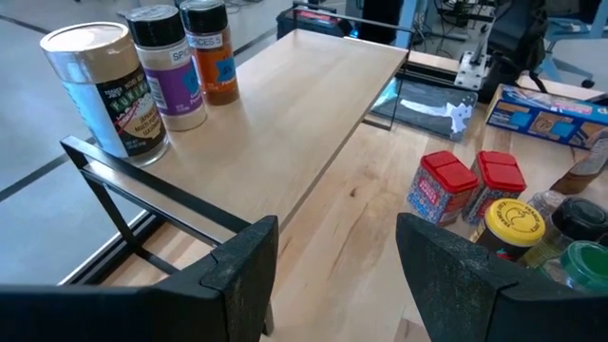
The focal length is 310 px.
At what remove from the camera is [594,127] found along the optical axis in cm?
50.8

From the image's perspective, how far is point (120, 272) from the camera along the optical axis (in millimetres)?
365

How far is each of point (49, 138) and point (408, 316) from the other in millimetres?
2256

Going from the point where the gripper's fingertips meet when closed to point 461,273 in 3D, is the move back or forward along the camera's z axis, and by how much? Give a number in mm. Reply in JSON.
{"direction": "back", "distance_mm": 42}

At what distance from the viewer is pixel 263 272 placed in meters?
0.084

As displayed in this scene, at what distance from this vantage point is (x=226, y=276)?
0.063 m

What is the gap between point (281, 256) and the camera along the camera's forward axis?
0.384m

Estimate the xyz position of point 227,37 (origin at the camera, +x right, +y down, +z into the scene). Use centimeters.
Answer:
(-8.3, -14.3, 32.1)

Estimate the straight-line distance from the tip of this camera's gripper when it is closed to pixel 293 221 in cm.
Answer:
31.7

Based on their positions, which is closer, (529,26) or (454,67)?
(529,26)

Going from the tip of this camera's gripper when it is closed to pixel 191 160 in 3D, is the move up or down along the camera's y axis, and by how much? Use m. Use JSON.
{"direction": "up", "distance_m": 0.032}

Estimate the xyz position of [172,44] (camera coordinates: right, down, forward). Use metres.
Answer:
(-0.117, -0.114, 0.268)

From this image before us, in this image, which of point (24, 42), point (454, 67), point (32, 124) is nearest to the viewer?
point (454, 67)

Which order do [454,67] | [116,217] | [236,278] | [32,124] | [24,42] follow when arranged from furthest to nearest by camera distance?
[24,42]
[32,124]
[454,67]
[116,217]
[236,278]

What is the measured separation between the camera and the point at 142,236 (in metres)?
0.390

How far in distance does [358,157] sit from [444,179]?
0.171 metres

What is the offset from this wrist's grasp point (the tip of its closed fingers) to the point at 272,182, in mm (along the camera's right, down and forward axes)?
(-40, -11, 163)

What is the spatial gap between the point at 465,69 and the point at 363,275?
566 millimetres

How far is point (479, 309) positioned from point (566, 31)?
9.148ft

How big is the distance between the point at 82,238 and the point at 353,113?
1472 millimetres

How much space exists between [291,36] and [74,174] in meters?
1.645

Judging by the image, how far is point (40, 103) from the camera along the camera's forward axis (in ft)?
6.873

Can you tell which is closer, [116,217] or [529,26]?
[116,217]

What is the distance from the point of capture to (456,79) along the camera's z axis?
0.667 meters

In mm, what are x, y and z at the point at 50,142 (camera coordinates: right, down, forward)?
(-1509, -181, 1796)

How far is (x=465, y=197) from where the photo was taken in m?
0.376

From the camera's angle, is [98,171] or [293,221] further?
[293,221]
